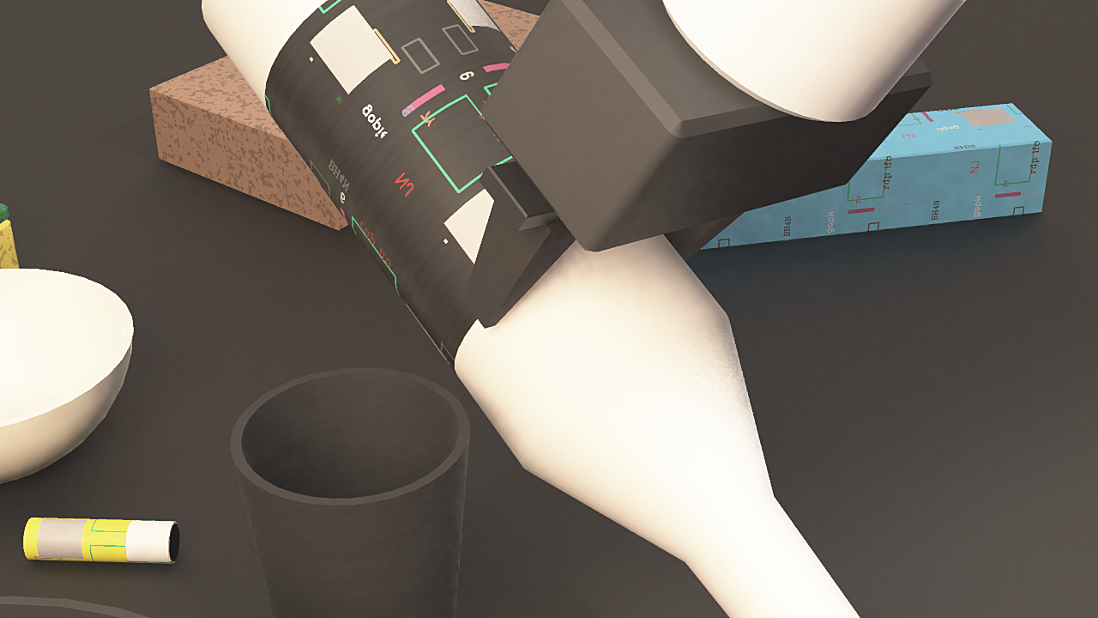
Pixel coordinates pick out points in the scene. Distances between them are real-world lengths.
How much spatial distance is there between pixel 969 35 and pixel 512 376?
1.887 feet

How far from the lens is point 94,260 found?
0.773 meters

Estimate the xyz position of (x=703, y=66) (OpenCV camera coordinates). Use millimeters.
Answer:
(39, -60, 433)

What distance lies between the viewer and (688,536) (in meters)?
0.491

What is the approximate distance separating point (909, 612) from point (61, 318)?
0.341 metres

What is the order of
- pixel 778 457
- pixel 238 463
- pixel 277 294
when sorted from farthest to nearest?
pixel 277 294, pixel 778 457, pixel 238 463

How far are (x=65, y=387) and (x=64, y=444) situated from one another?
6.2 cm

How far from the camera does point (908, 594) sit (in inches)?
22.58

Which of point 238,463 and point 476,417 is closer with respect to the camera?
point 238,463

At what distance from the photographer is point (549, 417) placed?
0.490 m

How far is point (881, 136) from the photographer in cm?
50.2

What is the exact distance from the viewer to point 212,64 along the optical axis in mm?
863

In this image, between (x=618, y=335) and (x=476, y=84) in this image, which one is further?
(x=476, y=84)

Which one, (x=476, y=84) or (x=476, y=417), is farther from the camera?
(x=476, y=417)

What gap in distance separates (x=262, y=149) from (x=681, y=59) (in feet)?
1.342

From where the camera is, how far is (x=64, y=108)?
0.914 m

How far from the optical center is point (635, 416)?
0.485m

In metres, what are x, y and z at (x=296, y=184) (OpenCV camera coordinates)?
(-0.116, -0.057, 0.798)

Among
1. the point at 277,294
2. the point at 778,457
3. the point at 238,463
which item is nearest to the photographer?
the point at 238,463

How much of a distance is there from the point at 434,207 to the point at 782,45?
0.130 metres

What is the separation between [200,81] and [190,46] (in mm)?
147

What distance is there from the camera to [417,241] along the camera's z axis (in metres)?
0.513

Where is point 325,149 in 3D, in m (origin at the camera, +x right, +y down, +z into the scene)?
(-0.069, -0.049, 0.533)
